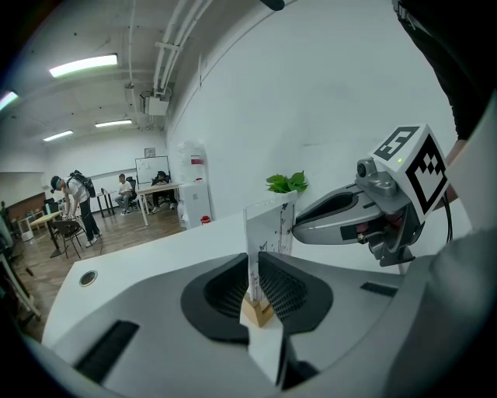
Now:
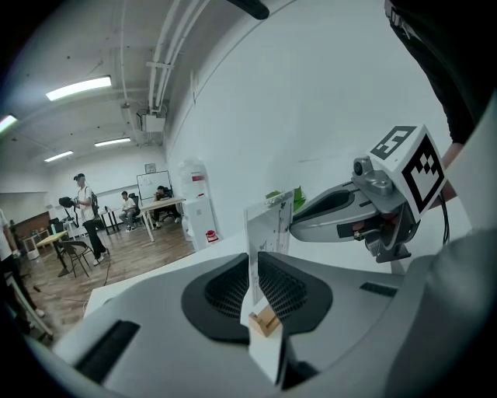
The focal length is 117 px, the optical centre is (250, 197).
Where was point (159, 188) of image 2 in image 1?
[158, 173]
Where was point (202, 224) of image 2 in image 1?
[197, 209]
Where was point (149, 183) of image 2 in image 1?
[147, 168]
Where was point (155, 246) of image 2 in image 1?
[149, 231]
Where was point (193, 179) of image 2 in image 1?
[192, 162]
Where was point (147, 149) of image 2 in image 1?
[148, 133]
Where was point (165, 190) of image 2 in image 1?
[163, 175]
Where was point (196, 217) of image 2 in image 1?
[192, 201]
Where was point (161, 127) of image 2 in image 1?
[163, 111]
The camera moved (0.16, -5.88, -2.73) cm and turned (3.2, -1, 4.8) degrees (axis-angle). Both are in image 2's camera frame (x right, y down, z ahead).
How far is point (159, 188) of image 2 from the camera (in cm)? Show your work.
Match in image 1: (158, 173)
Lens distortion: too large to triangulate
Estimated depth ~ 318.0 cm
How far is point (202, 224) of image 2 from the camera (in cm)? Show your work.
Match in image 1: (197, 209)
Lens distortion: small
Corrected for the turn = (197, 209) rotated by (-3.2, 1, -4.8) degrees = (200, 220)
Disparity in y = 220 - 224 = -4 px, too small to triangulate
Estimated depth ~ 123.3 cm
